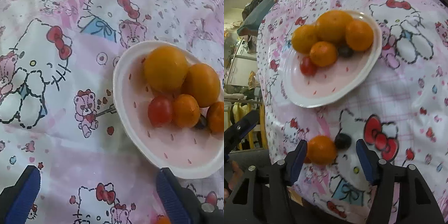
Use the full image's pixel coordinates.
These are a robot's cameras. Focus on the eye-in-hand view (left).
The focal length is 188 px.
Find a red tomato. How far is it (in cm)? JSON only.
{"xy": [160, 110], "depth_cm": 20.9}
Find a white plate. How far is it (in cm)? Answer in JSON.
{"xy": [135, 135], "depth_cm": 19.1}
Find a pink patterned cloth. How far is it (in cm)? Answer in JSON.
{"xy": [41, 95], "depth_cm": 18.3}
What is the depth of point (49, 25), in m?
0.207
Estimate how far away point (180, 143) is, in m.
0.226
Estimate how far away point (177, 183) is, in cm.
9.2
